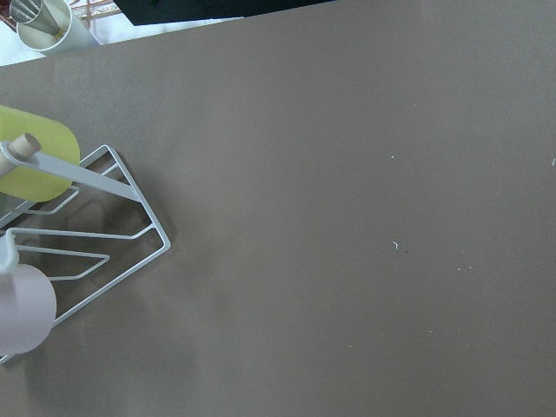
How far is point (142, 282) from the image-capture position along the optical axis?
419 mm

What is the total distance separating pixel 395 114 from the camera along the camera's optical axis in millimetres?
406

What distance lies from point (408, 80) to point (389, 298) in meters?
0.218

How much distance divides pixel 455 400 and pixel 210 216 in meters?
0.289

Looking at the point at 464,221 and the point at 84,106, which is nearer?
the point at 464,221

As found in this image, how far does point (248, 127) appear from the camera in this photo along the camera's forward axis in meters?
0.426

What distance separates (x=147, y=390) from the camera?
0.403m

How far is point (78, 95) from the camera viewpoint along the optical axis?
45.9 centimetres

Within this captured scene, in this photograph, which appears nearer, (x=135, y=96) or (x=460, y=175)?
(x=460, y=175)

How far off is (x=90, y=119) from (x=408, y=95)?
1.132ft

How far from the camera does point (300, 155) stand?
41.4 centimetres

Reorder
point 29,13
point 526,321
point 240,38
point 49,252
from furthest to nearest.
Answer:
1. point 29,13
2. point 240,38
3. point 49,252
4. point 526,321

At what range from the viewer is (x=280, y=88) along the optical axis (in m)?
0.427

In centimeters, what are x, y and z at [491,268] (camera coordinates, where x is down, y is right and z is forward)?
(5.3, 19.7, 37.4)

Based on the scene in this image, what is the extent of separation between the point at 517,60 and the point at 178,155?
0.356 meters

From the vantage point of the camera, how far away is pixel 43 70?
47.0 cm

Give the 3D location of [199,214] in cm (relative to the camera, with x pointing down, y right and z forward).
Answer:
(0.3, -8.2, 42.1)
